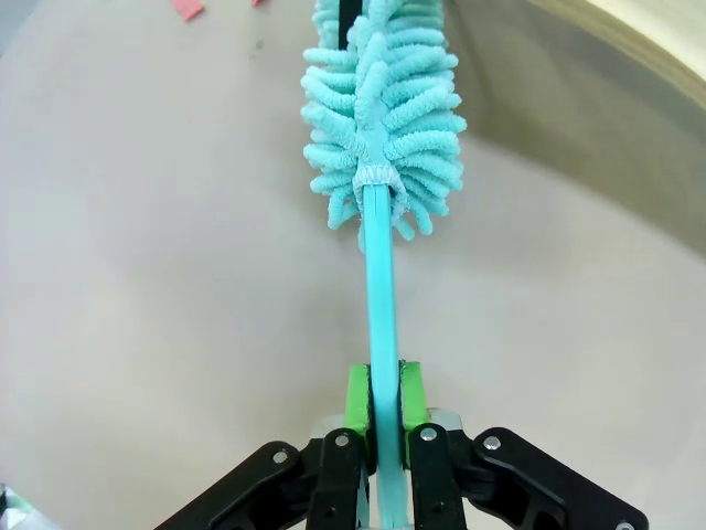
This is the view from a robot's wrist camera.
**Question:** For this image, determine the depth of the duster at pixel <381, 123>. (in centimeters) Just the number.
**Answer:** 14.3

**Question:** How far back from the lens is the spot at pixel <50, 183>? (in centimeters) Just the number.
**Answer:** 24.6

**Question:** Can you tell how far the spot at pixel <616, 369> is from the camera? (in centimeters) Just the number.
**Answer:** 25.2

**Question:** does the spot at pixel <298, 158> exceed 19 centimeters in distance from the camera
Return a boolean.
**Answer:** True

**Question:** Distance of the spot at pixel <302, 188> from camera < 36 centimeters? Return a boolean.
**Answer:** True

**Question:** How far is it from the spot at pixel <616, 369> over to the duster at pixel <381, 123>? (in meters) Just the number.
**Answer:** 0.250

